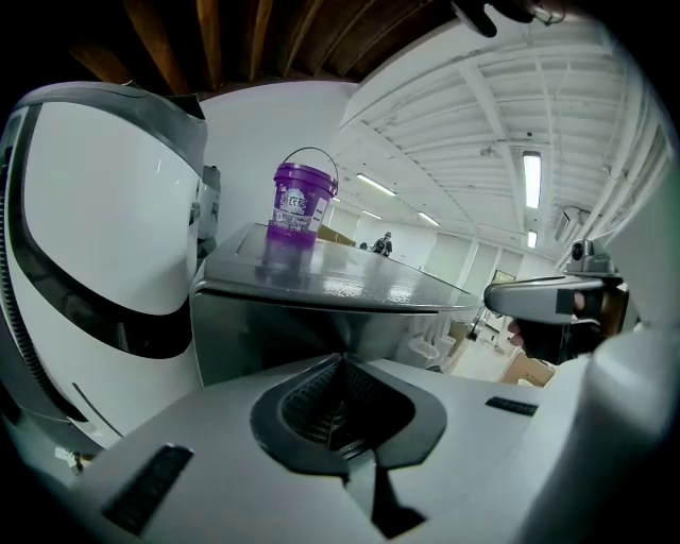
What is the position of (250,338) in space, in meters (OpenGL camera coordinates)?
(-0.053, -0.039, -0.084)

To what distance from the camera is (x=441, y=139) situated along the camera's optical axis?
62.59 inches

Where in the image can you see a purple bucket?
(302,202)

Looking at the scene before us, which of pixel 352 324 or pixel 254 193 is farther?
pixel 254 193

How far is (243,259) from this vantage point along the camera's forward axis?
12.5 centimetres

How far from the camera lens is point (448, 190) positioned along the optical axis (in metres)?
2.86

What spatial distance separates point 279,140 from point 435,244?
240.77 inches

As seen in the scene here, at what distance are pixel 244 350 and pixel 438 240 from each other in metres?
6.72

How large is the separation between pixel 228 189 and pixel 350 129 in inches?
75.67

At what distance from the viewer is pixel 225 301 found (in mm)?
74

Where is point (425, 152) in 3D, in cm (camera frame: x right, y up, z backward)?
(138.2, 193.4, -203.0)

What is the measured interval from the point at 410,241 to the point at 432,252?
96.8cm

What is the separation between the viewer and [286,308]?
0.09 metres

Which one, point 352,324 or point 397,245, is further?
point 397,245

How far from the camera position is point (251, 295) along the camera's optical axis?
79 mm

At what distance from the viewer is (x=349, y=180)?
3.77 m

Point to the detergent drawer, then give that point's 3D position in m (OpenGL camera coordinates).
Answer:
(270, 336), at (-0.042, -0.039, -0.089)

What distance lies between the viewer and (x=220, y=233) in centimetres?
111.9

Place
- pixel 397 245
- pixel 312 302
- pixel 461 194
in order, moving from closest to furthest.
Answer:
pixel 312 302 < pixel 461 194 < pixel 397 245
